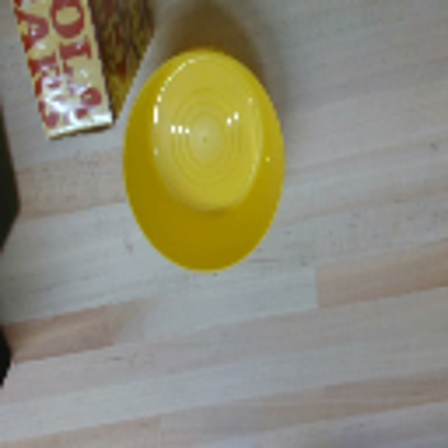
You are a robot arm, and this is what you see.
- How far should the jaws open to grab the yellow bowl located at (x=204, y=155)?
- ~11.3 cm
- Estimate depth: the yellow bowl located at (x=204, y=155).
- ~33.5 cm
